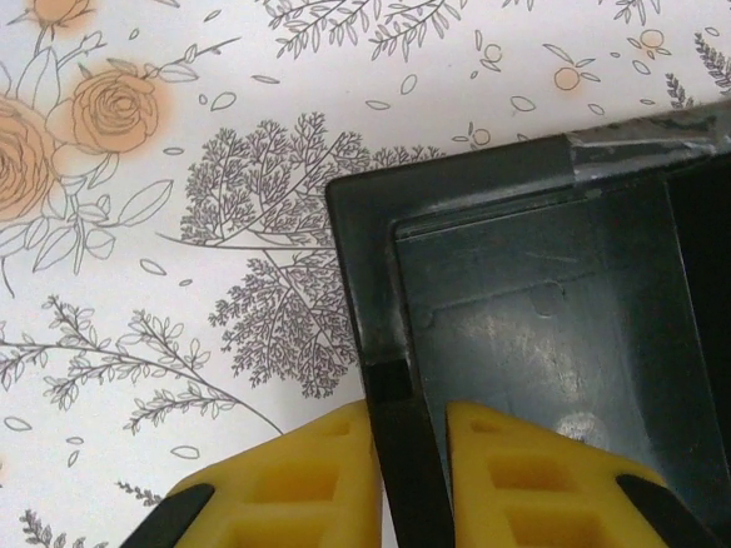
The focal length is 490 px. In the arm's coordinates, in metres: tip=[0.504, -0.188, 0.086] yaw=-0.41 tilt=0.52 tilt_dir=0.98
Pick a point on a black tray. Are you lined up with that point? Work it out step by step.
Black tray: pixel (535, 297)
Spot straight below the gripper: (414, 426)
Offset right in the picture ≈ 0.045 m
Offset up in the picture ≈ 0.022 m
Picture right, in the arm's axes = (cos(yaw), sin(yaw)) = (cos(-0.41), sin(-0.41)) = (0.917, -0.399)
Picture up, in the arm's axes = (-sin(yaw), cos(yaw)) = (0.399, 0.917)
Move = offset right × picture right + offset up × picture up = 0.045 × (0.917, -0.399) + 0.022 × (0.399, 0.917) = (0.050, 0.002) m
Target = tip + move = (0.504, -0.188) + (0.050, 0.002) = (0.554, -0.186) m
Distance to move = √(0.050² + 0.002²) = 0.050 m
Lined up (within 0.02 m)? 0.050 ≥ 0.02, so no
